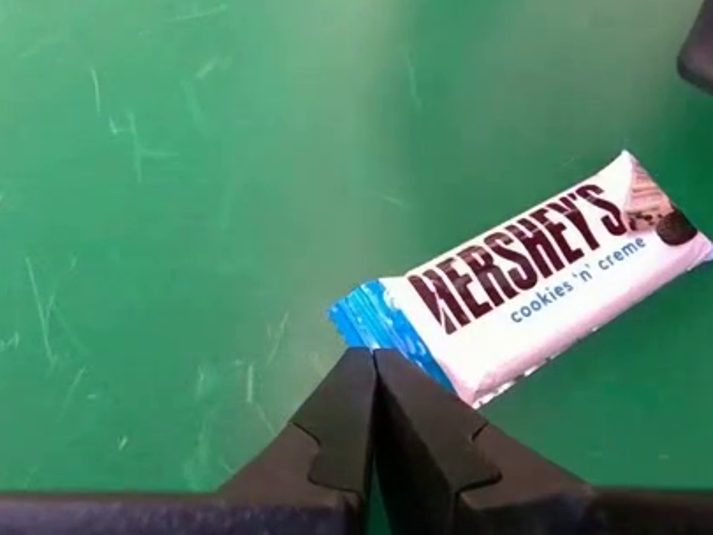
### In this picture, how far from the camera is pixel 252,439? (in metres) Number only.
0.102

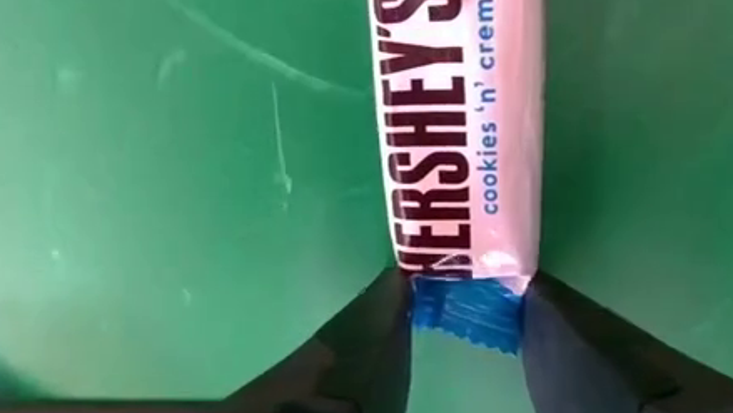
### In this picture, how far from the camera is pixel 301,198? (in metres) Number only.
0.108

